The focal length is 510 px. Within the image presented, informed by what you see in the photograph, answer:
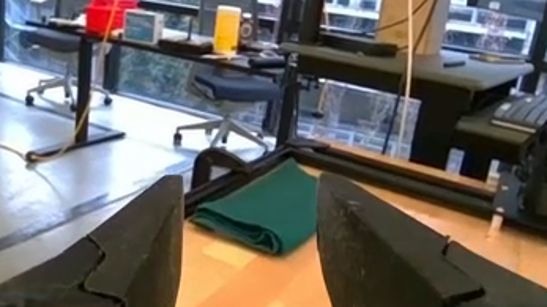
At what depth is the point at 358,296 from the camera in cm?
8.7

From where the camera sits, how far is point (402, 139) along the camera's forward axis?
1.204 m

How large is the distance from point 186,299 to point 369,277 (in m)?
0.390

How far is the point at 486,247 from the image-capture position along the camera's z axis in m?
0.658

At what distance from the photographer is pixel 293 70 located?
4.186 ft

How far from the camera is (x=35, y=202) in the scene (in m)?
2.036

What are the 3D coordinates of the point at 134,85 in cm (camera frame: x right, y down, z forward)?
(-99.8, -48.4, 354.2)

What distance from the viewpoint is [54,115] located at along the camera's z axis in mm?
3067

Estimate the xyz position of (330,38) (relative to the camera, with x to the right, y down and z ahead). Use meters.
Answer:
(0.135, -0.285, 1.270)

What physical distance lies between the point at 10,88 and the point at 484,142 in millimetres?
3348

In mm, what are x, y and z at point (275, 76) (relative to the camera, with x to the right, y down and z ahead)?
(0, -314, 2073)

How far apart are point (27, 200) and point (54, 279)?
2223 mm

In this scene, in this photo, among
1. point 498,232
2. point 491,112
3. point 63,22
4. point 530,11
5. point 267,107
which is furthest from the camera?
point 267,107

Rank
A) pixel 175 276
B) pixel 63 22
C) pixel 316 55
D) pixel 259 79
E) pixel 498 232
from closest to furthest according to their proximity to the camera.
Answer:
1. pixel 175 276
2. pixel 498 232
3. pixel 316 55
4. pixel 63 22
5. pixel 259 79

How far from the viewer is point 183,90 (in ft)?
11.255

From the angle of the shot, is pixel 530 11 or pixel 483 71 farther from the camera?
pixel 530 11

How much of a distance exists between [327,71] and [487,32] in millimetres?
1626

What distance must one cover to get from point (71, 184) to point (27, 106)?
1.231 metres

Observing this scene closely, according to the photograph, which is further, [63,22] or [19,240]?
[63,22]

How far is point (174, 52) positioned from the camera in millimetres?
2021

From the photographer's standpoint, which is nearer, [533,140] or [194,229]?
[194,229]

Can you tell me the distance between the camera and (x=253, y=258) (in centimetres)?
53.2

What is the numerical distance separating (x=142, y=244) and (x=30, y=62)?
4269 mm
